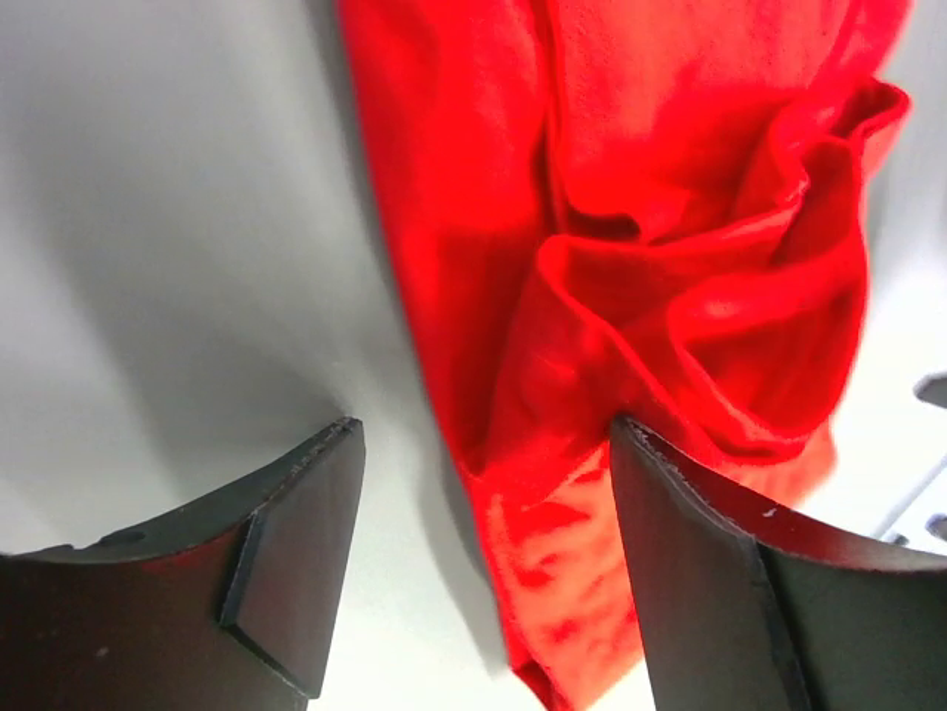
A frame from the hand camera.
In image terms, is the red cloth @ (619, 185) left of the end effector? Return a boolean.

false

how far do I still have to push forward to be even with the red cloth
In millimetres, please.

48 millimeters

